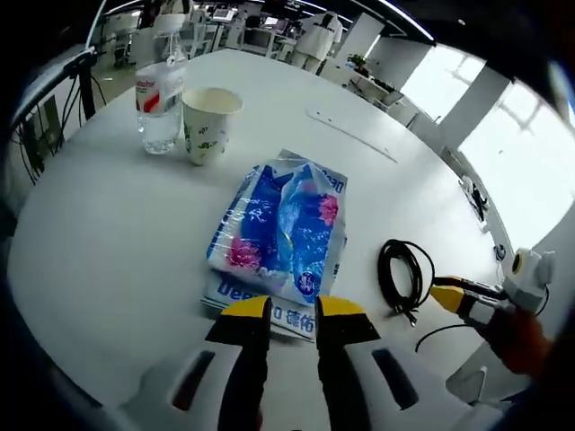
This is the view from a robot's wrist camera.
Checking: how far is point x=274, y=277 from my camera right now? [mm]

It's about 132 mm away.

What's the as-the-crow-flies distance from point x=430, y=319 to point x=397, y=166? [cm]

Best guess: 39.6 cm.

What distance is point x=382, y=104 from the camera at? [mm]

I'd estimate 2450 mm.

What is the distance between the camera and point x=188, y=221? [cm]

16.9 cm.

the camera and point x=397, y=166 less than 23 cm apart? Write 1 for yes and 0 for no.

0

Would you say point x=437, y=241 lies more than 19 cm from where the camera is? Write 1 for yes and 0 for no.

1

